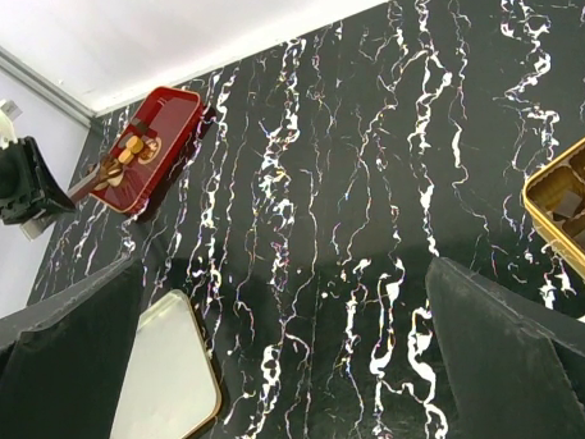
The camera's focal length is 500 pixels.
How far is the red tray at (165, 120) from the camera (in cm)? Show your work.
Actual span ≈ 23.9 cm
Opposite edges: (110, 206), (182, 91)
Span in the image = √((182 − 110)² + (206 − 91)²) = 136 px
Depth = focal length × actual span ÷ span in the image = 500 × 23.9 ÷ 136 = 87.9 cm
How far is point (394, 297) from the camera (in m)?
0.51
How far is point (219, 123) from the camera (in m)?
0.82
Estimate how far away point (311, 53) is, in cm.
77.4
